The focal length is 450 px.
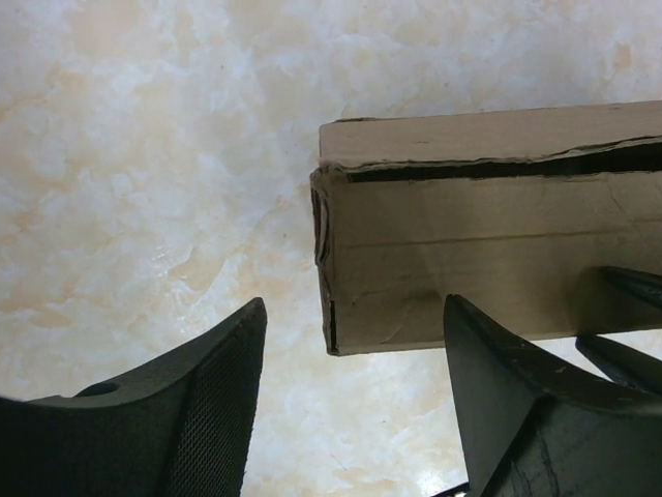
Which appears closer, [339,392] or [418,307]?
[418,307]

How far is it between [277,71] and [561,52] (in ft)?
0.676

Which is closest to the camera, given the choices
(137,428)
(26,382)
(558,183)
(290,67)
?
(137,428)

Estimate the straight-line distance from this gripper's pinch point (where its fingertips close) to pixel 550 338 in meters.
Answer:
0.071

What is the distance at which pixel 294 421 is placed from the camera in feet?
1.150

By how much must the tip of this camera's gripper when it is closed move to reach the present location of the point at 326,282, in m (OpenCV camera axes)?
(-0.011, -0.008, 0.001)

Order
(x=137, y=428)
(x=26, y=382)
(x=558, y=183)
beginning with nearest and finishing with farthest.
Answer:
1. (x=137, y=428)
2. (x=558, y=183)
3. (x=26, y=382)

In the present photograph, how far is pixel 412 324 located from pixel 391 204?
42 mm

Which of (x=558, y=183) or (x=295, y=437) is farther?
(x=295, y=437)

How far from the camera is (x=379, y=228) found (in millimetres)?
147

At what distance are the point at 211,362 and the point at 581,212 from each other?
0.128 meters

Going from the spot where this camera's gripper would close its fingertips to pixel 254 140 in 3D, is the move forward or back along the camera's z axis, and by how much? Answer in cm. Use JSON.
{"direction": "forward", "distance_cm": 17.1}

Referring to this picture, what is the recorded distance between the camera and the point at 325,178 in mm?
145

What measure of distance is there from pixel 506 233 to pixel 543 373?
0.075 m

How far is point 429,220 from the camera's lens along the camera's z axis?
0.485ft

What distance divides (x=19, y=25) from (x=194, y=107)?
0.407ft

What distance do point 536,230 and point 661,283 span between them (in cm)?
4.0

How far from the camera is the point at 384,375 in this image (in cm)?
34.6

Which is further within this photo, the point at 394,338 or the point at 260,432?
the point at 260,432

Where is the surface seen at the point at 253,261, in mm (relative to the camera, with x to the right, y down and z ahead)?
(-56, 9, 332)

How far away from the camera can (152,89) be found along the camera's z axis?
1.032 ft

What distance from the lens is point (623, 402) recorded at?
6.2 centimetres

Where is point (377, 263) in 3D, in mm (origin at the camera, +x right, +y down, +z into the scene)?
(15, 5, 149)

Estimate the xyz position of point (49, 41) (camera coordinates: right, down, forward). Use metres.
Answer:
(-0.189, -0.139, 0.310)

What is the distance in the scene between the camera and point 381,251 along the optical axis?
0.487ft

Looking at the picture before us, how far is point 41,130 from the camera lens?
0.318m

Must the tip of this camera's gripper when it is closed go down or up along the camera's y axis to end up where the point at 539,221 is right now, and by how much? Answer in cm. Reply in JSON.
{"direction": "up", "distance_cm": 2.9}
